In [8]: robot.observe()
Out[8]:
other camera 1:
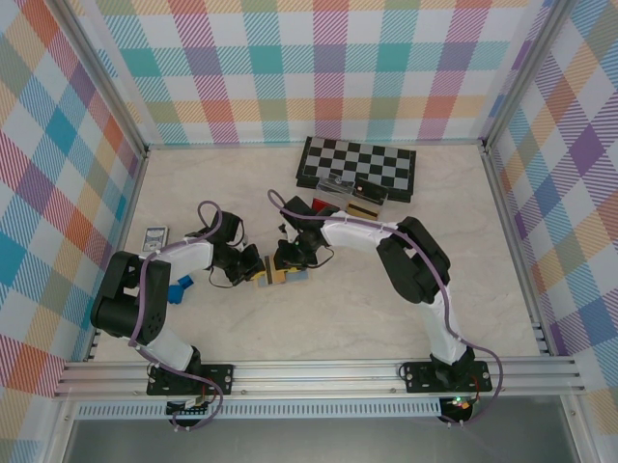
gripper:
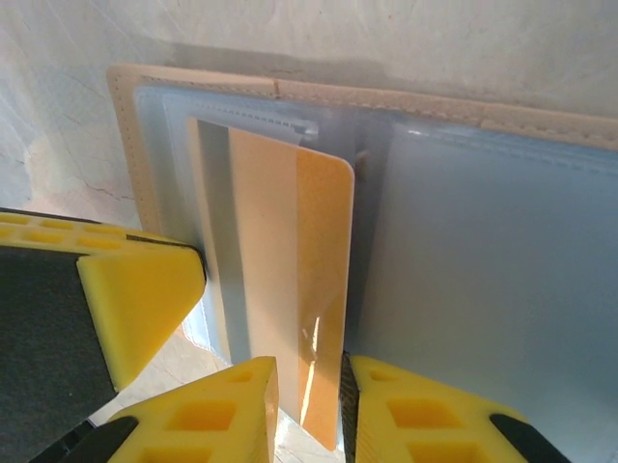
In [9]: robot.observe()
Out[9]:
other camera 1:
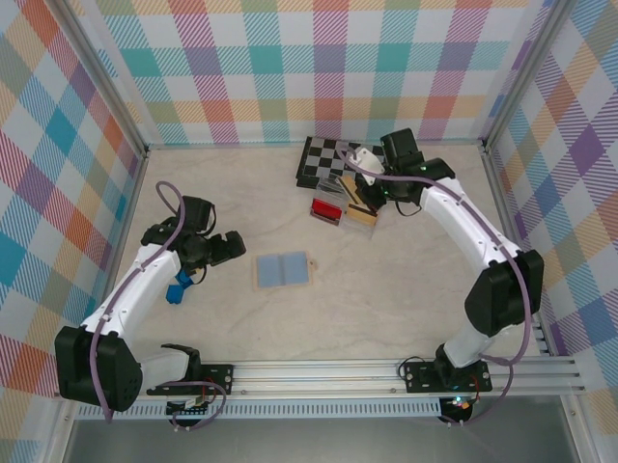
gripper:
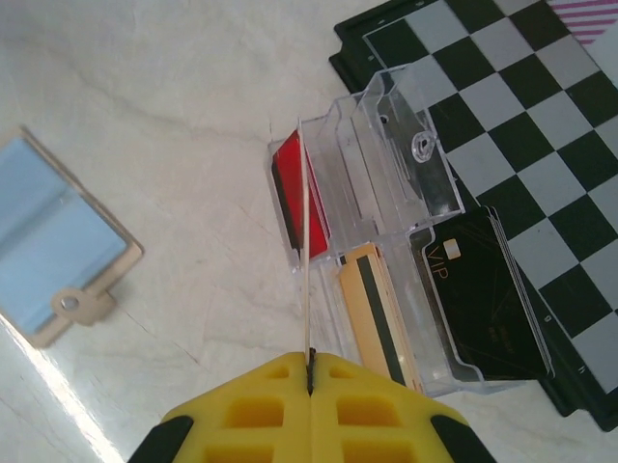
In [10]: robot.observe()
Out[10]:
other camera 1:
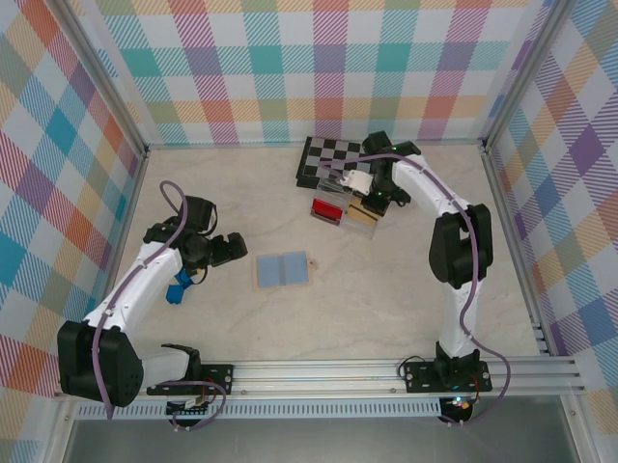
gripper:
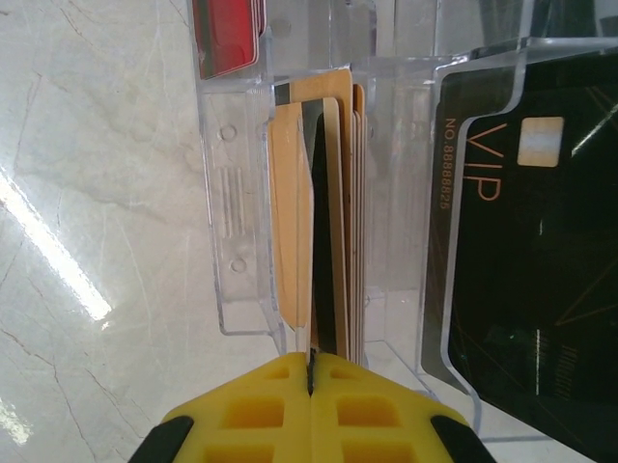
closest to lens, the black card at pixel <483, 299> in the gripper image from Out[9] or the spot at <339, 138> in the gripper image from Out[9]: black card at pixel <483, 299> in the gripper image from Out[9]
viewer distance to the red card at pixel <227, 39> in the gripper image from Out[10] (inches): 5.0
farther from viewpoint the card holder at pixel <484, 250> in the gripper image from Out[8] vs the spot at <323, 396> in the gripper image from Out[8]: spot at <323, 396> in the gripper image from Out[8]
